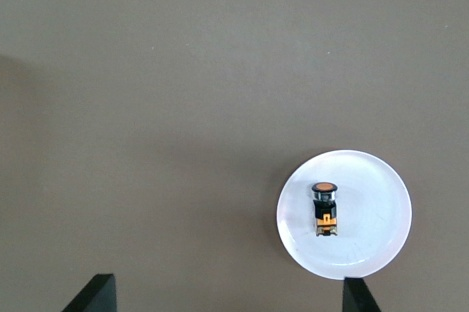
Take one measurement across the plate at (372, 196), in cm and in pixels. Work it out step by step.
Physical size ≈ 18.6 cm
Edges: (277, 215), (411, 215)
Size in the image = 411 - 277 = 134 px
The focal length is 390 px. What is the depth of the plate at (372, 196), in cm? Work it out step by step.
Distance = focal length · physical size / size in the image = 390 · 18.6 / 134 = 54.1 cm
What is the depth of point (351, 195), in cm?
54.3
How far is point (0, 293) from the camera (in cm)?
58.4
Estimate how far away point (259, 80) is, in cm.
53.0
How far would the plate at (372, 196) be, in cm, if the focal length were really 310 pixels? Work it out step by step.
Distance = focal length · physical size / size in the image = 310 · 18.6 / 134 = 43.0 cm
